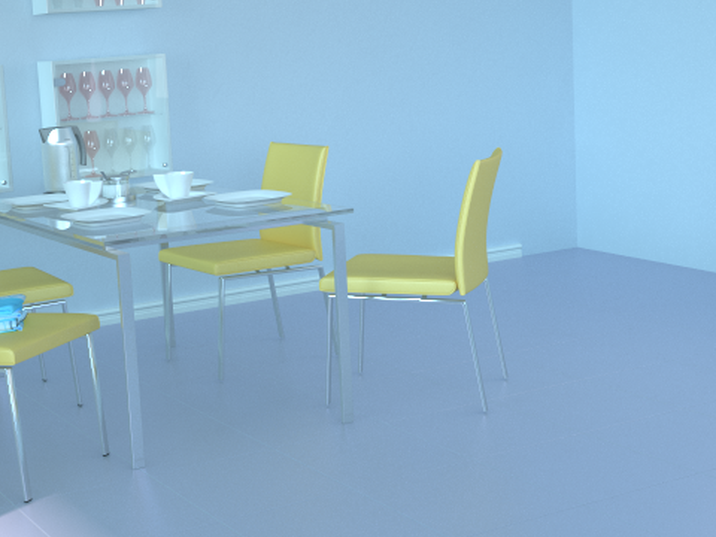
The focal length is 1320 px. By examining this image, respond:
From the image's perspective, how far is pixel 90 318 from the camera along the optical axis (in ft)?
11.0

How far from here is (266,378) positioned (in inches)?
164

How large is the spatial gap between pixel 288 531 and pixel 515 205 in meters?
3.39

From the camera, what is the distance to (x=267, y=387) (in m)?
4.06

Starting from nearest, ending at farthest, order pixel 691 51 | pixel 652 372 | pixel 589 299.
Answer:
1. pixel 652 372
2. pixel 589 299
3. pixel 691 51

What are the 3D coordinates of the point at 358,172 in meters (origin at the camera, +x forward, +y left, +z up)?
(5.59, 0.00, 0.40)

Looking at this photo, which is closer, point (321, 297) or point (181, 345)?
point (181, 345)

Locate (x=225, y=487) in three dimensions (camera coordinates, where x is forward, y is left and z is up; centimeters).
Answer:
(319, 32, -53)

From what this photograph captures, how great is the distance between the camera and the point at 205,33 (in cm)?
511

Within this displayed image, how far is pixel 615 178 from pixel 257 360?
228 centimetres

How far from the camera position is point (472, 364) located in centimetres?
424

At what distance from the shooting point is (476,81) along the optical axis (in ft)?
19.2

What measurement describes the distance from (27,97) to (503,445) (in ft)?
7.60

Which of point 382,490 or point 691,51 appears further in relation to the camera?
point 691,51

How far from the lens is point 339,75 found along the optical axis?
5.47 meters

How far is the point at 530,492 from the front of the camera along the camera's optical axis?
10.2 feet

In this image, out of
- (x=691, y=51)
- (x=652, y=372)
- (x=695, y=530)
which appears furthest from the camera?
(x=691, y=51)

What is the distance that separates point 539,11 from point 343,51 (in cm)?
104

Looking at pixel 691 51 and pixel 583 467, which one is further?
pixel 691 51

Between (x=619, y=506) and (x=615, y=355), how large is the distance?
1338mm

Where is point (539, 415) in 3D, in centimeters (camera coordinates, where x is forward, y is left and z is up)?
(369, -49, -40)

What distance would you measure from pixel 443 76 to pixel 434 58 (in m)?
0.09

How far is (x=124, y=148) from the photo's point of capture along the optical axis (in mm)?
4822
